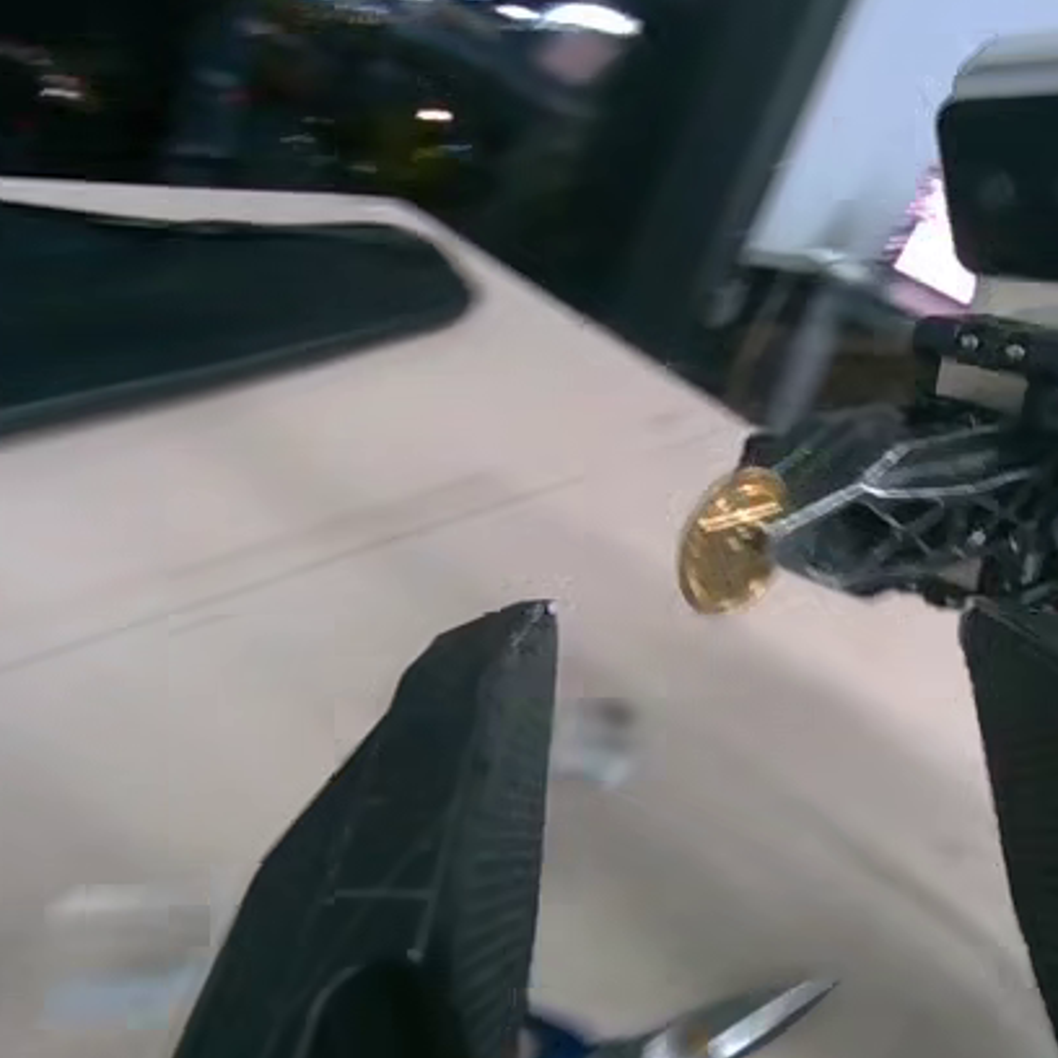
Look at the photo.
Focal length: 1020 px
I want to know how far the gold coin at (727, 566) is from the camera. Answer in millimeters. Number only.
148
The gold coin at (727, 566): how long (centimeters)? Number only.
2
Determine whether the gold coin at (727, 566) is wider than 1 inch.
Nope
